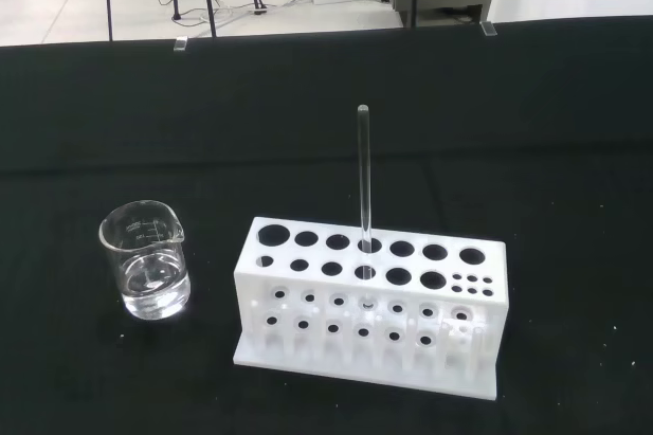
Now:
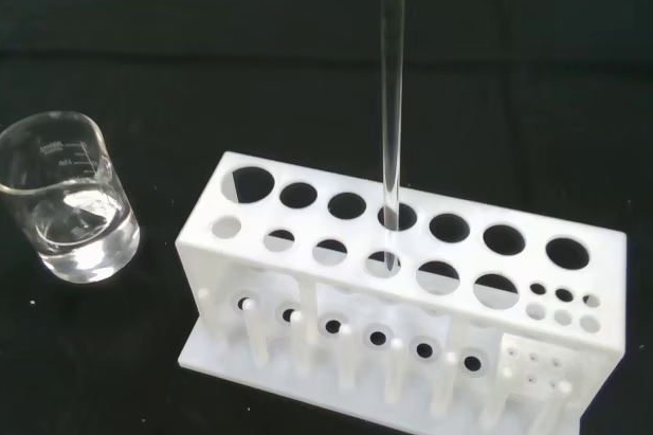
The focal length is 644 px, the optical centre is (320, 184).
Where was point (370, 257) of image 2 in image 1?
[356, 269]
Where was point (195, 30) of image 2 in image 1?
[203, 145]
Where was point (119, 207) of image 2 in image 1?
[181, 264]
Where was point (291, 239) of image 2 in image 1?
[306, 264]
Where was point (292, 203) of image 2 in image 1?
[303, 244]
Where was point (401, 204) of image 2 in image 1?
[372, 238]
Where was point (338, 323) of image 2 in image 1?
[335, 327]
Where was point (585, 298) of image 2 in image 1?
[484, 279]
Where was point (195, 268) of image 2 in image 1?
[245, 290]
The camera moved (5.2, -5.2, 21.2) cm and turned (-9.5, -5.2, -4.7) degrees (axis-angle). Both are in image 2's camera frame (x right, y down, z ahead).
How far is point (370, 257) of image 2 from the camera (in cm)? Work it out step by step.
Match in image 1: (356, 269)
Lens distortion: small
With the camera's turn undone = (356, 269) rotated by (9.5, 5.2, 4.7) degrees = (412, 167)
Disparity in y = 167 - 257 = -90 px
Pixels from centre = 167 - 184 = -17 px
Depth = (focal length * move down - pixels from centre * move ahead) / disparity = (644 * (-5.2) - (-17) * 21.2) / (-90) = (-3348.8 - (-360.4)) / (-90) = -2988.4 / (-90) = 33.2 cm
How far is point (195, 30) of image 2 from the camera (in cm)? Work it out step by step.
Match in image 1: (203, 145)
Lens distortion: small
With the camera's turn undone = (203, 145) rotated by (9.5, 5.2, 4.7) degrees = (268, 30)
Disparity in x = 268 - 195 = 73 px
Pixels from centre = 268 - 320 = -52 px
Depth = (focal length * move right - pixels from centre * move ahead) / disparity = (644 * 5.2 - (-52) * 21.2) / 73 = (3348.8 - (-1102.4)) / 73 = 4451.2 / 73 = 61.0 cm
